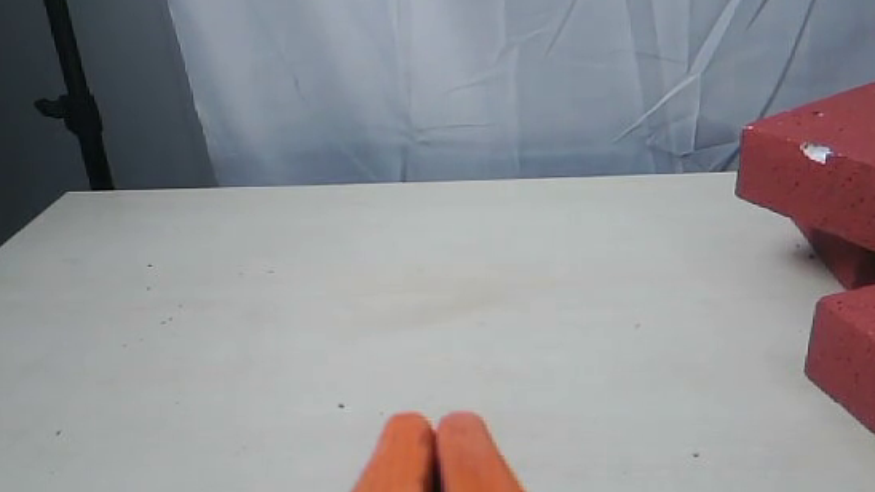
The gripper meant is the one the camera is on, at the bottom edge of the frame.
How big is the sideways gap from the hand to the brick seen at x=872, y=350, and which way? A rough figure will do. Answer in a sentence.
The side-to-side move that centers the gripper on the brick seen at x=872, y=350 is 21 cm to the right.
